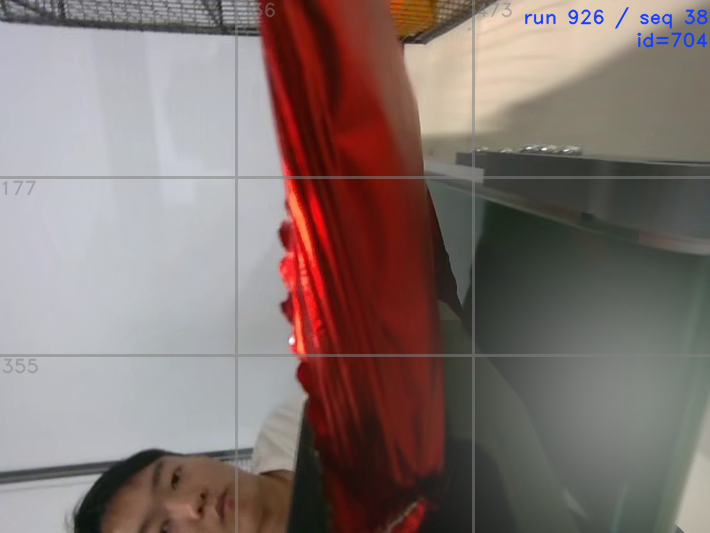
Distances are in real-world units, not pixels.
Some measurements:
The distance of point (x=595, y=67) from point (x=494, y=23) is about 0.126 m.
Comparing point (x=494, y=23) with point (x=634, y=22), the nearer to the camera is point (x=634, y=22).
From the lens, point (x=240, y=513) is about 0.525 m away.
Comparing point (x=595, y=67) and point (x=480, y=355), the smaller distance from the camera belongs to point (x=480, y=355).
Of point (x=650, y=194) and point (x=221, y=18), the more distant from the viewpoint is point (x=221, y=18).
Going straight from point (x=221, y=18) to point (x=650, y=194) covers 0.434 m.
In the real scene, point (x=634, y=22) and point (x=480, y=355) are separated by 0.204 m, point to point.
